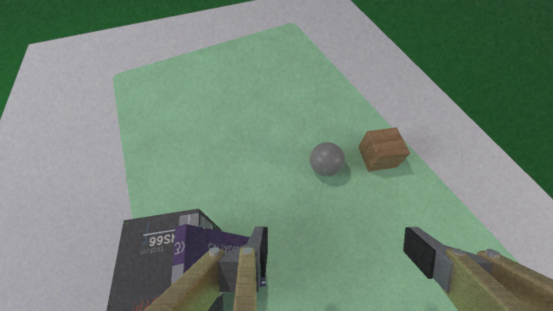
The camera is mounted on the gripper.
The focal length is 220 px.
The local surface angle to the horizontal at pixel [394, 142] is 0°.
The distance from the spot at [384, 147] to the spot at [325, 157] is 0.073 meters.
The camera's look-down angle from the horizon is 60°.
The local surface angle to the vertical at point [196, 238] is 24°.
